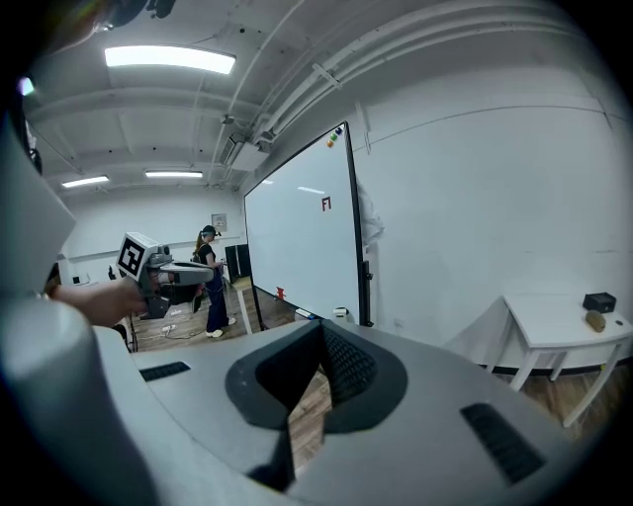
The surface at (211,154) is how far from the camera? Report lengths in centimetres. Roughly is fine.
around 293 centimetres
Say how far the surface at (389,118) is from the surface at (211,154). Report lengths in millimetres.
around 4051 millimetres
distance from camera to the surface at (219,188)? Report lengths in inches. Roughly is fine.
around 172 inches
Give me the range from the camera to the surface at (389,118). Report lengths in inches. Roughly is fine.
around 43 inches
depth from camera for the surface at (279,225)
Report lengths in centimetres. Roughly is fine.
around 93 centimetres
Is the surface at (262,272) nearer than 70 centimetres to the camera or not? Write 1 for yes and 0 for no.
0
